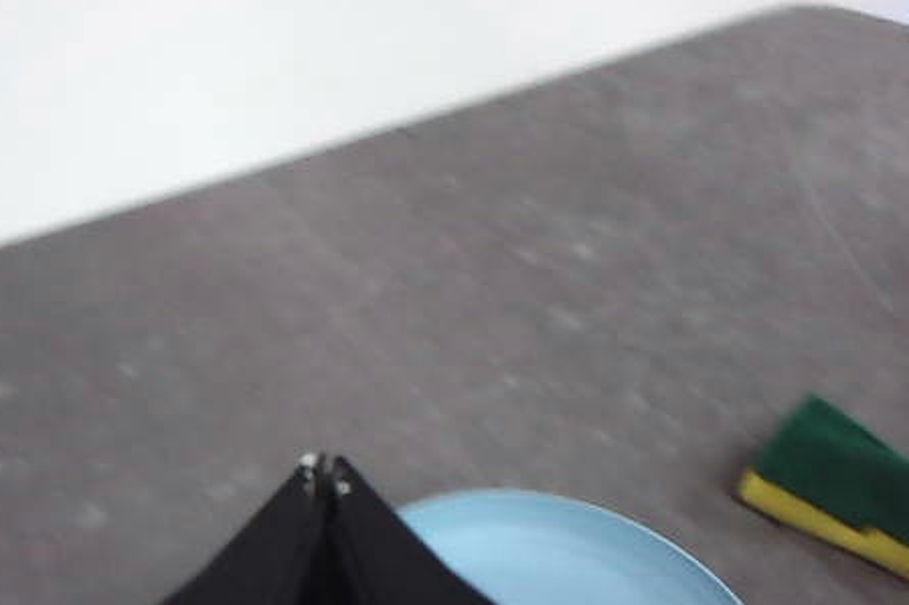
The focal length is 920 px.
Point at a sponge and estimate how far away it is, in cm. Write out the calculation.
Location: (824, 474)
Edge pixels: (845, 546), (892, 452)
Span in the image = √((892 − 845)² + (546 − 452)²) = 105 px
Real span ≈ 5.0 cm
Distance = focal length × real span / span in the image = 920 × 5.0 / 105 = 43.8 cm
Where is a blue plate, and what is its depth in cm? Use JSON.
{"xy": [604, 589], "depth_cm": 42.2}
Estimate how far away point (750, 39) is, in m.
1.016
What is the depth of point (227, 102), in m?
0.799
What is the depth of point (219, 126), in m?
0.807
